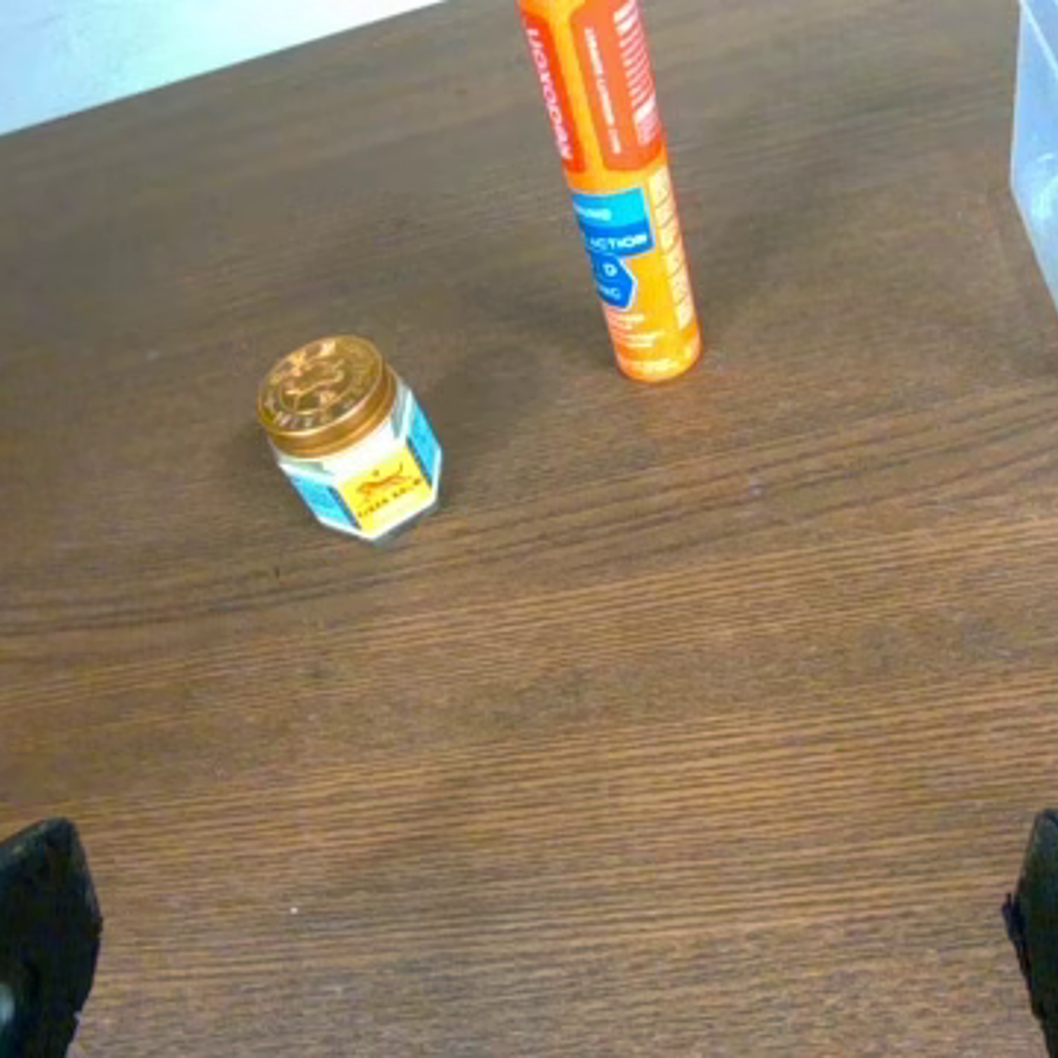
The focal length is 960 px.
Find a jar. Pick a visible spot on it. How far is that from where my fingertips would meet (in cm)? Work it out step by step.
Where the fingertips would meet: pixel (553, 868), depth ≈ 9.5 cm
Jar: pixel (342, 415), depth ≈ 26.0 cm
Ahead = object depth − fingertip depth = 26.0 − 9.5 = 16.5 cm
Right of the fingertips ≈ -5.9 cm
Down from the fingertips ≈ -6.5 cm
Total distance = √(ahead² + right² + down²) = √(16.5² + (-5.9)² + (-6.5)²) = 18.7 cm
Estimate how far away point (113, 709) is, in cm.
28.0
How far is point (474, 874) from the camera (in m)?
0.222
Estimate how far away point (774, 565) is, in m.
0.252
